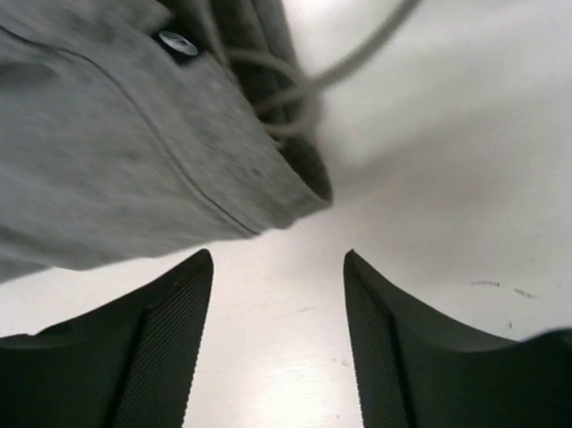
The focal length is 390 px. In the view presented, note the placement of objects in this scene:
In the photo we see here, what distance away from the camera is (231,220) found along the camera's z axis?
7.88 inches

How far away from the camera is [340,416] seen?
1.050ft

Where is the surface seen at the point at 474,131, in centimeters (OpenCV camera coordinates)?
(8.9, -3.9, 18.2)

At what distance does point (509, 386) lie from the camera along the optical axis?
4.2cm

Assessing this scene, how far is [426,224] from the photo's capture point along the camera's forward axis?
0.213m

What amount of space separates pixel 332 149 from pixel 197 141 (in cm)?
7.1

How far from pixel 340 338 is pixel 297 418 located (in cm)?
11.3

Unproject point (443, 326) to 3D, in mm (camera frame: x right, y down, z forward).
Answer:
(32, 23, 80)

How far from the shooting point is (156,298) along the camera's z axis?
0.320 ft

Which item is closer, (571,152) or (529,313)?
(571,152)

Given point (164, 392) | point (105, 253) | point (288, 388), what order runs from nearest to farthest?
1. point (164, 392)
2. point (105, 253)
3. point (288, 388)

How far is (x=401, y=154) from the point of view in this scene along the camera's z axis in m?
0.196

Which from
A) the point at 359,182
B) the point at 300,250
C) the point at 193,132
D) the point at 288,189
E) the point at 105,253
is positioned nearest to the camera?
the point at 193,132

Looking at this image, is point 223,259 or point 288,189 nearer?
point 288,189

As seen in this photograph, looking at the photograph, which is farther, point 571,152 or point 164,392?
point 571,152

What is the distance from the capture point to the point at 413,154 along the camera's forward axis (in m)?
0.195

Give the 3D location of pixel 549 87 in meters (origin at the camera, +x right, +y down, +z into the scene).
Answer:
(0.114, -0.055, 0.166)

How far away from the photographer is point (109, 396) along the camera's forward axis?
0.069 m

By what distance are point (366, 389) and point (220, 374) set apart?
0.250 m

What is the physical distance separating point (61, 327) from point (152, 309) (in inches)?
0.71

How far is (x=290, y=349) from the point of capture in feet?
0.955

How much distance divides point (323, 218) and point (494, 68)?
11.1cm

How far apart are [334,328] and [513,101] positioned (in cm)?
17.5
